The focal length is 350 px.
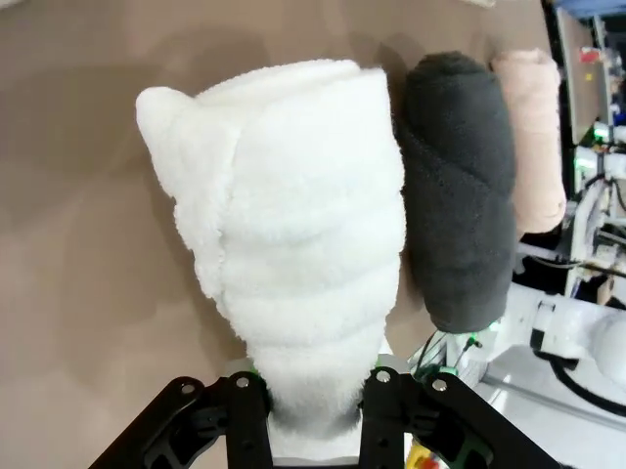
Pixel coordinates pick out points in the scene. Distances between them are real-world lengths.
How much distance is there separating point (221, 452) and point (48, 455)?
0.111 metres

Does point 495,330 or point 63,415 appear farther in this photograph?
point 495,330

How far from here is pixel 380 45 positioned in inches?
8.67

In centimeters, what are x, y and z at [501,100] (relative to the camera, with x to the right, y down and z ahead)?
(12.4, -9.2, 19.8)

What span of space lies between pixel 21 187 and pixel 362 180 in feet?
0.445

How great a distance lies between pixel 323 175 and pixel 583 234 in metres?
2.060

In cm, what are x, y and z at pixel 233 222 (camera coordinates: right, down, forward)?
(-1.9, -0.4, 8.3)

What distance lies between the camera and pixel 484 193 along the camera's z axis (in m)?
0.211

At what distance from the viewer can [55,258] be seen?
0.125 meters

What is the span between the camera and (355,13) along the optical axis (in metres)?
0.201

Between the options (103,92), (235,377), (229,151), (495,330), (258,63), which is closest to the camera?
(229,151)

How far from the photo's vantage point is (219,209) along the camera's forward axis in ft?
0.270

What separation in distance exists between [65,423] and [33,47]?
0.179m

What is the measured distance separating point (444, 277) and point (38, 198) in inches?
9.91

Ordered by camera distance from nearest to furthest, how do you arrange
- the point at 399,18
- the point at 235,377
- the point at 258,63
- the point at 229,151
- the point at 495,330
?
the point at 229,151
the point at 235,377
the point at 258,63
the point at 399,18
the point at 495,330

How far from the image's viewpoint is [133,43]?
12.7 cm

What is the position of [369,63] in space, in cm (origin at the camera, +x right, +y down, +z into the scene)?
(3.8, -11.8, 21.7)

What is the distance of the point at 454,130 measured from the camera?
199mm

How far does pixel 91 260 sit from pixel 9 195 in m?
0.048

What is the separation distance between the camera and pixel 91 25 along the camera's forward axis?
0.112m

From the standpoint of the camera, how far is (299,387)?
0.099m

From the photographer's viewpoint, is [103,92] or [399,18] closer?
[103,92]

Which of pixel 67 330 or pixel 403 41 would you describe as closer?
pixel 67 330
